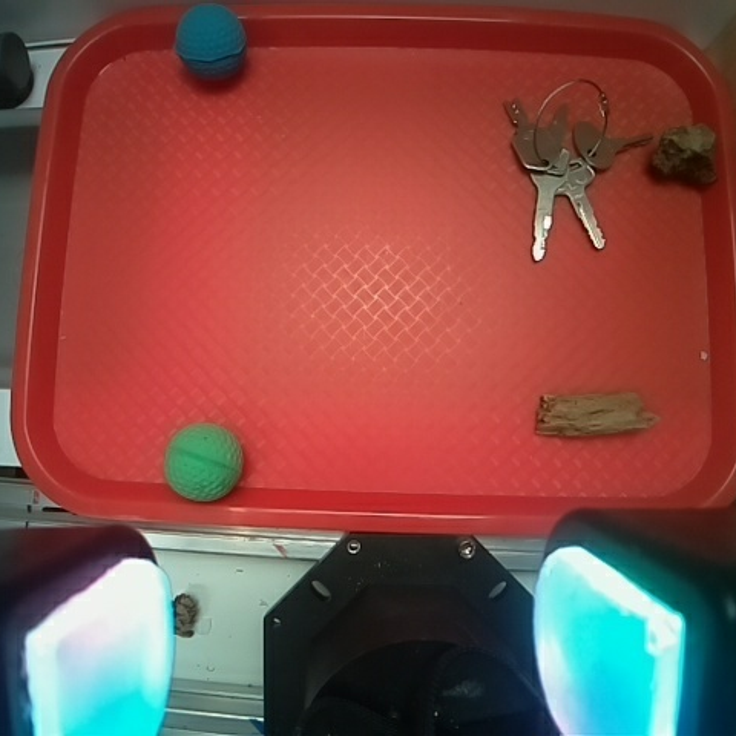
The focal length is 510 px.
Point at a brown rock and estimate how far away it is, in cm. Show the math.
Pixel: (684, 154)
Edges: (652, 153), (715, 156)
Size in the image = √((715 − 652)² + (156 − 153)²) = 63 px
True size ≈ 3.4 cm
Distance = focal length × true size ÷ size in the image = 510 × 3.4 ÷ 63 = 27.5 cm
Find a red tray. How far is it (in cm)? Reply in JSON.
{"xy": [330, 505], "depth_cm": 27.4}
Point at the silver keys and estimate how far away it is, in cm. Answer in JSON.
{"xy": [563, 163], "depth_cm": 29.1}
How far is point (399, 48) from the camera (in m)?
0.306
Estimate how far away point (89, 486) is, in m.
0.281
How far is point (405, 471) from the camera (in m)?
0.282
